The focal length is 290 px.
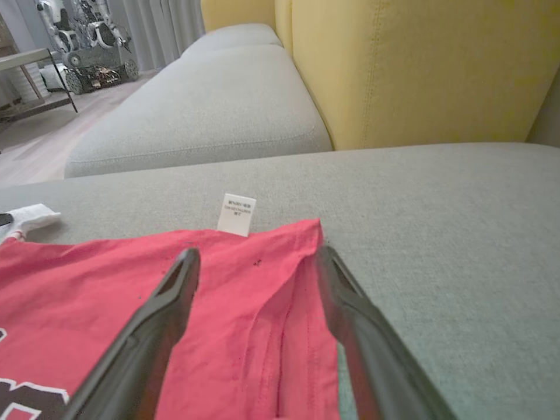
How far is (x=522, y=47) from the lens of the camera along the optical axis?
0.422 metres

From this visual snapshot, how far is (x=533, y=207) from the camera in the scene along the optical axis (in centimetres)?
26.5

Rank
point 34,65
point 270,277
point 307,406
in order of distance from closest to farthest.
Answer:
point 307,406 → point 270,277 → point 34,65

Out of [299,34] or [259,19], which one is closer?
[299,34]

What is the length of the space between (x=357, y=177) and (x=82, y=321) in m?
0.285

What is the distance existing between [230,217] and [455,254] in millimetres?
172

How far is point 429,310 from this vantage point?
0.183m

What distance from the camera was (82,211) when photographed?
30.0 centimetres

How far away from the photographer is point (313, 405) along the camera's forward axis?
0.450 ft

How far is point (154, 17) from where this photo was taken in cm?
310.2

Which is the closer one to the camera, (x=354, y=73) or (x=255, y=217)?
(x=255, y=217)

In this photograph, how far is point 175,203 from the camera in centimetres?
29.6

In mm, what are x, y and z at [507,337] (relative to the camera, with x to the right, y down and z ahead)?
(131, 74, 168)

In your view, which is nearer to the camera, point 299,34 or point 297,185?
point 297,185

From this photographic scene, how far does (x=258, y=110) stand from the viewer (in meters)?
0.605

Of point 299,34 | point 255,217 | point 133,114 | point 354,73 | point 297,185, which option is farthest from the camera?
point 299,34

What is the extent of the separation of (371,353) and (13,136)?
8.704 ft

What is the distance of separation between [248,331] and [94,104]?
2780 millimetres

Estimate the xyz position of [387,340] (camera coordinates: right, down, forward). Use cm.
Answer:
(2.6, 3.2, 7.0)

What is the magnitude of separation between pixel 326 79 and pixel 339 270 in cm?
61.6

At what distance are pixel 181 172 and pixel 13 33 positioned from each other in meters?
3.891

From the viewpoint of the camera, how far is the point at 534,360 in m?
0.157

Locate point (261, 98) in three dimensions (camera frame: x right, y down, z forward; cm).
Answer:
(-4.2, -24.6, 65.8)
